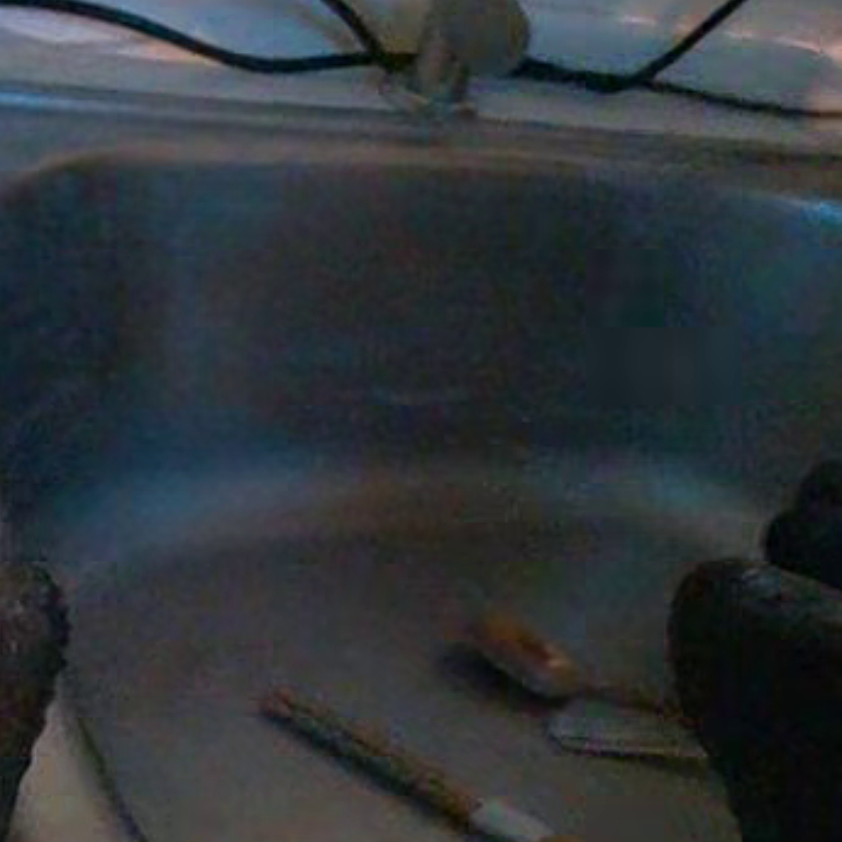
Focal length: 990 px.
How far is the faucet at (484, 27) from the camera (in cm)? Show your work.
True size ≈ 4.1 cm
Edge pixels: (428, 15), (528, 37)
Size in pixels = √((528 − 428)² + (37 − 15)²) = 102 px
Distance = focal length × true size ÷ size in pixels = 990 × 4.1 ÷ 102 = 39.8 cm
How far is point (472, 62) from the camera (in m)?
0.405
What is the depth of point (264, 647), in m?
0.392
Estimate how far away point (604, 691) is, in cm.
41.1
